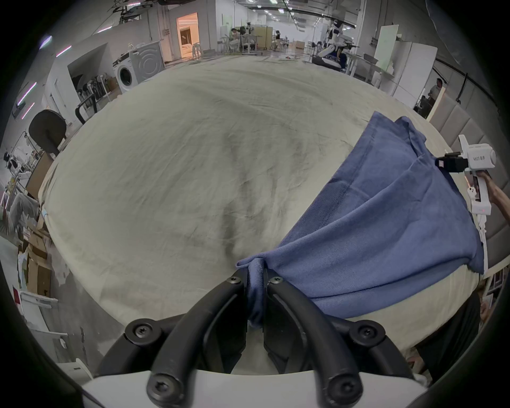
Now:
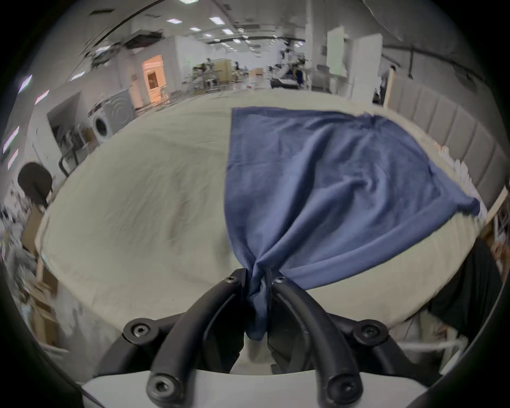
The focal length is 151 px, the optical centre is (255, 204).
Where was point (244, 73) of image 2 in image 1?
[284, 44]
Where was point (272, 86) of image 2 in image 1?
[313, 63]
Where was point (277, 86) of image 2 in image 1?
[319, 64]
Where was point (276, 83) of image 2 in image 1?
[318, 61]
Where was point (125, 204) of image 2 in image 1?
[152, 166]
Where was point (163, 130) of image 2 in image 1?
[203, 83]
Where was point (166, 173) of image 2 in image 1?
[212, 134]
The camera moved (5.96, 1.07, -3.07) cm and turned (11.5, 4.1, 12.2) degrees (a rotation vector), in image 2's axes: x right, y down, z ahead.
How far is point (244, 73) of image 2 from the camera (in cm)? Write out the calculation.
Match in image 1: (284, 44)
Lens distortion: too large to triangulate
Depth by eye ≈ 493.7 cm
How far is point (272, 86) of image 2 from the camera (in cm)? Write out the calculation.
Match in image 1: (313, 63)
Lens distortion: too large to triangulate
Depth by eye ≈ 302.8 cm
